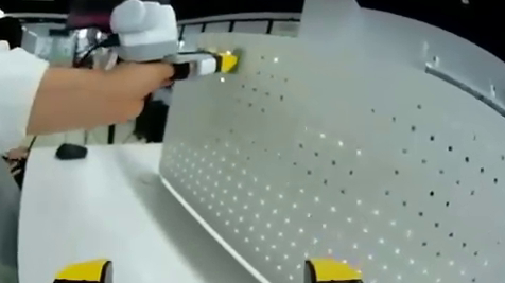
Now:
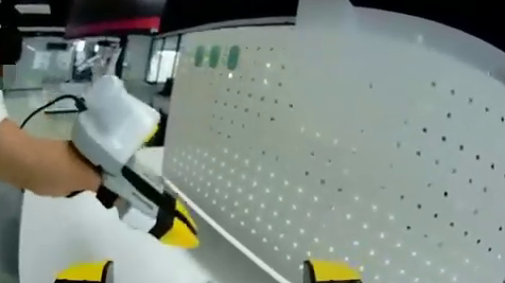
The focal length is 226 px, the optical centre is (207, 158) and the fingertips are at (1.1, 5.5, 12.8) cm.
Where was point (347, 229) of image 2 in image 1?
[347, 232]
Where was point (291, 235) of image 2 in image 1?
[289, 236]
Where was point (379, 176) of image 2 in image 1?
[382, 181]
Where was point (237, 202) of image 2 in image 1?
[234, 205]
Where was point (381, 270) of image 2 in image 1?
[378, 275]
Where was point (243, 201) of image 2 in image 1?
[241, 203]
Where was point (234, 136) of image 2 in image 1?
[237, 132]
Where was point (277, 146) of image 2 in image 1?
[280, 144]
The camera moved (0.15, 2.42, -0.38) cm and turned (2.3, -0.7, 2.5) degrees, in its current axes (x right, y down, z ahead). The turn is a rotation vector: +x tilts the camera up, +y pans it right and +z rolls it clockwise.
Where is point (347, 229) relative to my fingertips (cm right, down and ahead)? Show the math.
Same point in image 1: (347, 232)
Lens distortion: too large to triangulate
Depth by eye ≈ 22.8 cm
Right of the camera ≈ 17.1 cm
Down from the camera ≈ 8.8 cm
Offset = (right, down, depth) − fingertips = (17.1, 8.8, 22.8) − (1.1, 5.5, 12.8) = (16.0, 3.3, 10.0) cm
Would the fingertips close on that exact spot? no
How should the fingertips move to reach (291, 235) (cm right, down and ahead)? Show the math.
Same point in image 1: (289, 236)
Lens distortion: too large to triangulate
Depth by eye ≈ 29.5 cm
Right of the camera ≈ 12.0 cm
Down from the camera ≈ 11.2 cm
Offset = (right, down, depth) − fingertips = (12.0, 11.2, 29.5) − (1.1, 5.5, 12.8) = (10.9, 5.7, 16.7) cm
Would the fingertips close on that exact spot? no
